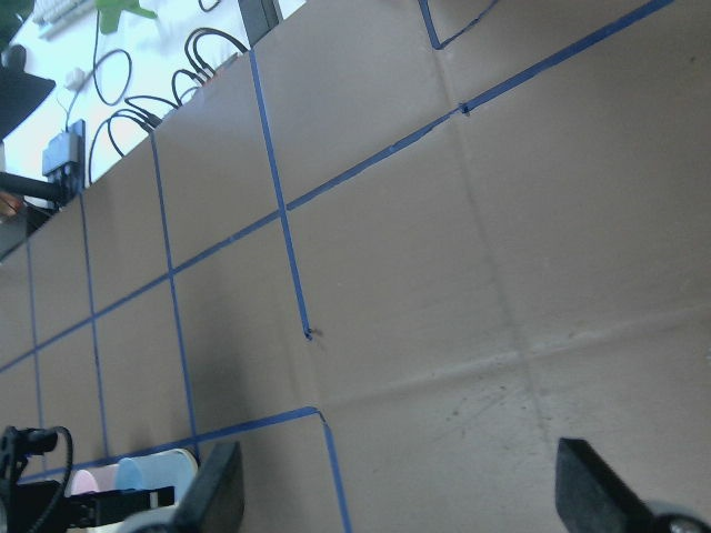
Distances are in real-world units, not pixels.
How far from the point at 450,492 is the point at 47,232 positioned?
938 mm

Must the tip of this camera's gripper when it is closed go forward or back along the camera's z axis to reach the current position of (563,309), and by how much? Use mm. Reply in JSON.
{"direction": "forward", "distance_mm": 269}

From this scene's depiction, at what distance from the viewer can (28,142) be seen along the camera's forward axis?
1.294 m

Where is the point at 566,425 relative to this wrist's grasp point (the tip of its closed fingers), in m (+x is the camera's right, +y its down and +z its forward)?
(0.158, 0.072, 0.261)

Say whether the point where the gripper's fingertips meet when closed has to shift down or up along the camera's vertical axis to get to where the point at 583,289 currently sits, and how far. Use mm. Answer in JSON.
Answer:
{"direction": "up", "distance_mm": 39}

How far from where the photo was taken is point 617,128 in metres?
0.415

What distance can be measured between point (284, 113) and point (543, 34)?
31.7 cm

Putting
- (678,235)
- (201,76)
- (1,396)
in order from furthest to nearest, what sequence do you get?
(1,396), (201,76), (678,235)

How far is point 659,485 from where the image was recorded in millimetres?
379

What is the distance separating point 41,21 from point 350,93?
1109mm

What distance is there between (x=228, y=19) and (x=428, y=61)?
473 mm

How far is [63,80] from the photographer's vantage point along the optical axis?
3.951ft

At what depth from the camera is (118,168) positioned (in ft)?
2.877

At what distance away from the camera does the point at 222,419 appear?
0.673 m

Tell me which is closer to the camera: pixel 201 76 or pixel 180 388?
pixel 180 388

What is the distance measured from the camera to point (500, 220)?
0.467 meters

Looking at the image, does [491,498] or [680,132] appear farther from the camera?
[491,498]

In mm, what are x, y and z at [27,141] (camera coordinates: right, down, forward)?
(-835, -316, 1300)

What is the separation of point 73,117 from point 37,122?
7.58 inches

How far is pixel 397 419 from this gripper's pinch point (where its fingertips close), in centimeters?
37.0

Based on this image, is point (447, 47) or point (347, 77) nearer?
point (447, 47)

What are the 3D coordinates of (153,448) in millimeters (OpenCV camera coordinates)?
(-300, 268, 760)

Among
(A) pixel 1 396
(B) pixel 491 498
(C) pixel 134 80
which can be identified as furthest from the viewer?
(A) pixel 1 396

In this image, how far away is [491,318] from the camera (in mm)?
465

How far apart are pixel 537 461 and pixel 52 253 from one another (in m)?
0.961

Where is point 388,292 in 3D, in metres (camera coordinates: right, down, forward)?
(0.031, 0.027, 0.534)

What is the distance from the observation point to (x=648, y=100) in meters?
0.403
